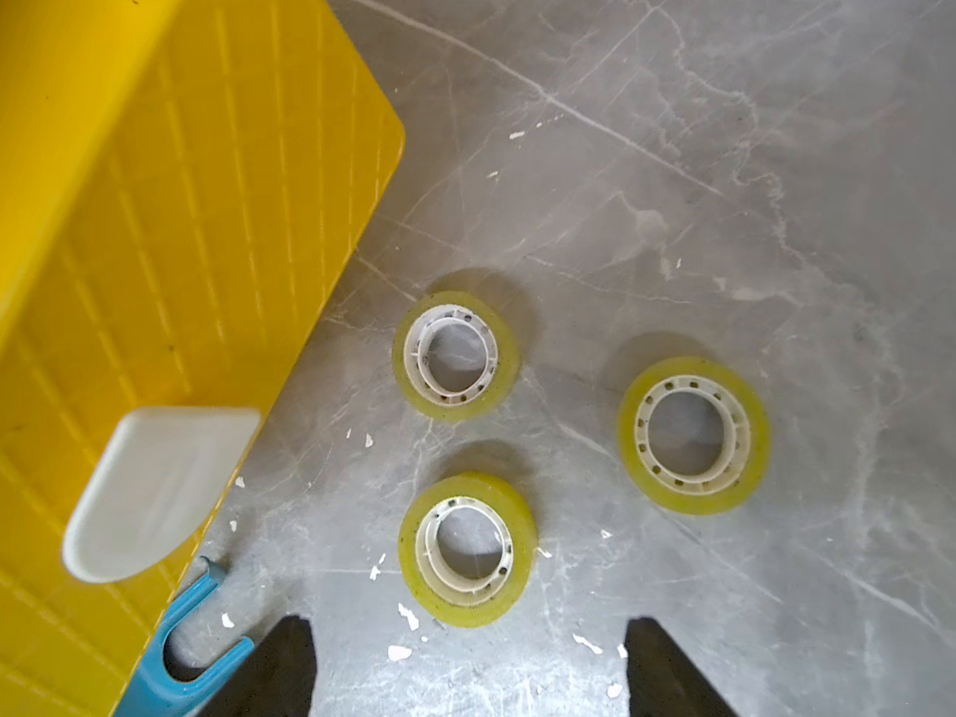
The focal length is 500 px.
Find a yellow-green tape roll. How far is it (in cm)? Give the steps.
Pixel: (466, 602)
Opposite edges: (400, 534), (531, 563)
Size in the image = sqrt((531 - 400)^2 + (563 - 534)^2) = 134 px
Physical size ≈ 4.8 cm
Depth = focal length * physical size / size in the image = 500 * 4.8 / 134 = 17.9 cm
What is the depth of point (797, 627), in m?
0.163
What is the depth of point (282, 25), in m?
0.107
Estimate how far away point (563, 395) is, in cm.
18.9
